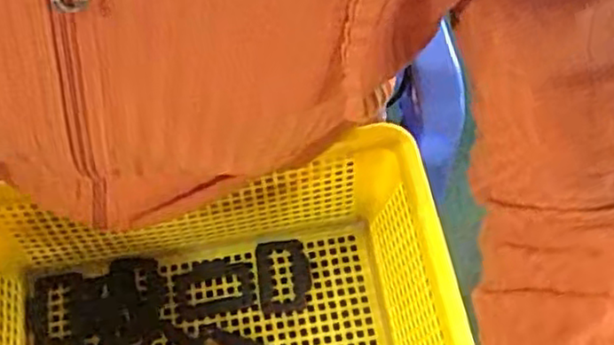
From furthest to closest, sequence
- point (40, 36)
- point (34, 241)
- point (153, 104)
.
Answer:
point (34, 241)
point (153, 104)
point (40, 36)

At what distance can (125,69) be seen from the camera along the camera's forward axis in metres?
0.235

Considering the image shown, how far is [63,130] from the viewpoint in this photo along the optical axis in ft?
0.835

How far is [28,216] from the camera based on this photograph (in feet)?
1.431

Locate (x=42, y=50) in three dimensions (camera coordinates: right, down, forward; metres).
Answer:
(-0.086, -0.040, 0.221)

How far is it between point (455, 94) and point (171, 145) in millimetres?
304

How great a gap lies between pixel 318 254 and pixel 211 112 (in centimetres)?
25.7

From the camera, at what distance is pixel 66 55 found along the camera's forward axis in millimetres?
224

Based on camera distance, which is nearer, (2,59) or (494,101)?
(2,59)

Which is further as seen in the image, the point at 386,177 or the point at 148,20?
the point at 386,177

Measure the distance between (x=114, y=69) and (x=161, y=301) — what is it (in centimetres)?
28.7

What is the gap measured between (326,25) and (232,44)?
0.033m

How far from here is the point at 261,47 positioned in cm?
23.8

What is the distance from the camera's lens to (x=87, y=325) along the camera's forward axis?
0.481m

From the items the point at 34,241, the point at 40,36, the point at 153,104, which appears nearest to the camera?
the point at 40,36

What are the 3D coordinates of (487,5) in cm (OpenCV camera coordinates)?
(6.6, -6.1, 24.8)

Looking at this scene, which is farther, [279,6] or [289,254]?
[289,254]

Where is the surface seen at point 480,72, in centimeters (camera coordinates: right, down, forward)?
(7.0, -4.0, 27.3)

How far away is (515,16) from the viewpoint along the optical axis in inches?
9.55

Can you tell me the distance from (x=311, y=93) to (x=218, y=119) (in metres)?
0.039

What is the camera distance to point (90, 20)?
0.702 ft

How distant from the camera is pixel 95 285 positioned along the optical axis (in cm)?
49.3

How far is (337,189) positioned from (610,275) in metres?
0.223
